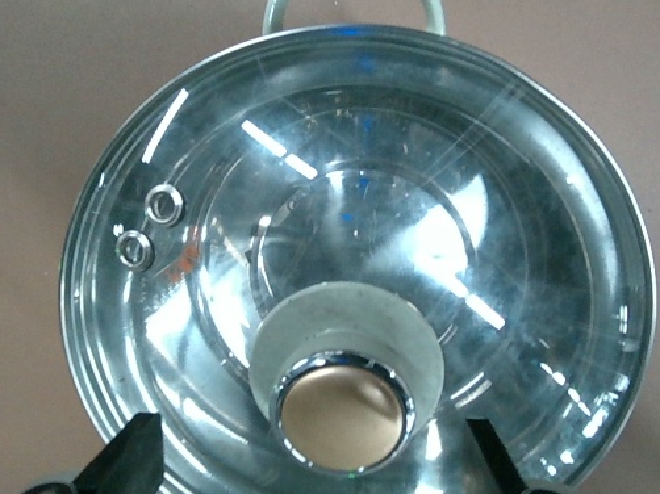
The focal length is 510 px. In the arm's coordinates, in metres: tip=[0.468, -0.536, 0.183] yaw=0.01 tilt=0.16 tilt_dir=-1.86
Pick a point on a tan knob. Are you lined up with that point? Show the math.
Tan knob: pixel (343, 409)
Going straight down, the gripper lands at: (313, 445)
Error right in the image: about 0.010 m
Error up in the image: about 0.019 m
Image right, in the arm's axes = (cos(yaw), sin(yaw)) = (cos(0.01), sin(0.01)) = (1.000, 0.010)
Image up, in the arm's axes = (-sin(yaw), cos(yaw)) = (-0.010, 1.000)
Move = error right * image right + error up * image up = 0.010 * (1.000, 0.010) + 0.019 * (-0.010, 1.000) = (0.010, 0.019) m
Target = tip + move = (0.468, -0.536) + (0.010, 0.019) = (0.478, -0.517) m
Distance to move = sqrt(0.010^2 + 0.019^2) = 0.021 m
Lined up (within 0.02 m)? 0.021 >= 0.02, so no
